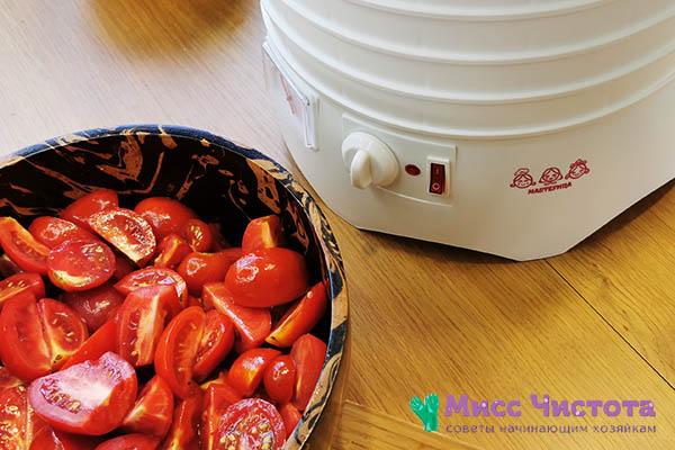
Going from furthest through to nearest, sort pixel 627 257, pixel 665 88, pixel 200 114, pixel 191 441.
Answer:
pixel 200 114, pixel 627 257, pixel 665 88, pixel 191 441

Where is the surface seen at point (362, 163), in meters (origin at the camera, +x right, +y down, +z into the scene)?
(0.02, -0.04, 0.51)

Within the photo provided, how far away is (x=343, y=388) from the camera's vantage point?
399mm

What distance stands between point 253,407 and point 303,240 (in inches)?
4.2

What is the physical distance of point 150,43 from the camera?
0.77 m

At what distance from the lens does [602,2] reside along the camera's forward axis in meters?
0.41

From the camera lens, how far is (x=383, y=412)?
51 centimetres

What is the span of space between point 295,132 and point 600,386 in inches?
11.6

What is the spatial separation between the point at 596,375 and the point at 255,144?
34cm

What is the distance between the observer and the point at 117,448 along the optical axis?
0.39 meters

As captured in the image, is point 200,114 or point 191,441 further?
point 200,114

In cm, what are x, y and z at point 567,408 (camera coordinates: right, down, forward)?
(16, 12, 52)

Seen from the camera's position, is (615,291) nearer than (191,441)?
No

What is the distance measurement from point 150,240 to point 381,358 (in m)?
0.18

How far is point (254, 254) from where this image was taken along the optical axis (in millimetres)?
452

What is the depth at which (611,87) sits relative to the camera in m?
0.46

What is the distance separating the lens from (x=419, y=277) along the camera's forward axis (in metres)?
0.59

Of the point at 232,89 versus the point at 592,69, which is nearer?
the point at 592,69

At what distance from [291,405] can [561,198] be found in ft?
0.80

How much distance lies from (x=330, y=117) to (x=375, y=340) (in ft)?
0.53

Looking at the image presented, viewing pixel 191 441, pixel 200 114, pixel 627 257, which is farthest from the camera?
pixel 200 114

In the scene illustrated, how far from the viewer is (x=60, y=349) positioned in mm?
433

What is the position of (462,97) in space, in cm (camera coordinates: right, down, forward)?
(8, -8, 46)
